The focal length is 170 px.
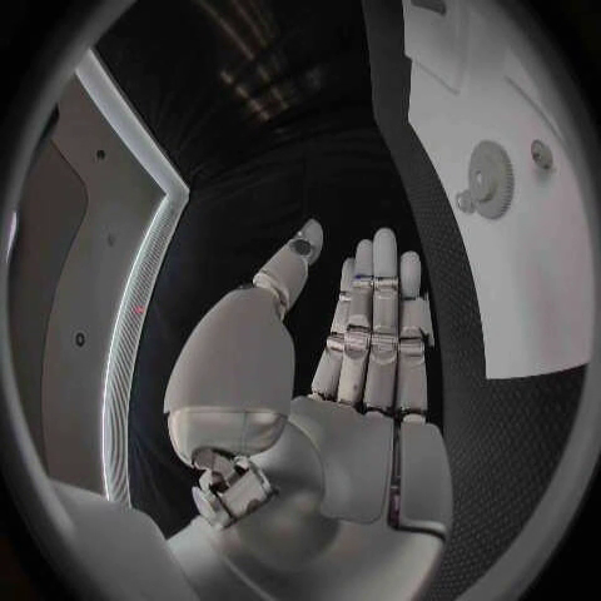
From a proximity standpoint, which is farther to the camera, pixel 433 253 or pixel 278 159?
pixel 278 159

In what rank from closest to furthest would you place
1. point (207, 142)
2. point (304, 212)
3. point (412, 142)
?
point (412, 142), point (304, 212), point (207, 142)

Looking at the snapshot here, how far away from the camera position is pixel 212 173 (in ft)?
3.833

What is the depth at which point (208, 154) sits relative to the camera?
1.144 metres

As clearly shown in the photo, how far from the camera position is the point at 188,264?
975 mm

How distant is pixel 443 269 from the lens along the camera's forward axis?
8.20 inches

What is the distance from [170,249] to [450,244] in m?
1.657

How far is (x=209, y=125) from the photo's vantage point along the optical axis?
906mm

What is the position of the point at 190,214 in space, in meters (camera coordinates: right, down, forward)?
(-0.925, -0.573, 1.167)

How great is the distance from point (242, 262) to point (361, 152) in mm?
755

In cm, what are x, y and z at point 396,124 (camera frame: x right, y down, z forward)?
(20.2, -30.9, 26.5)

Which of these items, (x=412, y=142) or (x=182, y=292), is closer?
(x=412, y=142)

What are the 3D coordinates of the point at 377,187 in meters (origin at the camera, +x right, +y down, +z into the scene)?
(0.324, -0.403, 0.651)

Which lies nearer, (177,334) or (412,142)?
(412,142)

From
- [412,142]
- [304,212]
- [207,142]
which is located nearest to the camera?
[412,142]

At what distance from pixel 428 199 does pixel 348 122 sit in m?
0.960

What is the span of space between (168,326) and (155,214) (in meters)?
0.926

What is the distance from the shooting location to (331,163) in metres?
0.775

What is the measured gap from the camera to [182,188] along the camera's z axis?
128.3 centimetres

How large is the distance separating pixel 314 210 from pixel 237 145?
0.989 metres

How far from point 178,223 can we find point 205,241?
0.617 meters

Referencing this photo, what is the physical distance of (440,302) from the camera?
0.233 meters

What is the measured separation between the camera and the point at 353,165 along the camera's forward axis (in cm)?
72.4
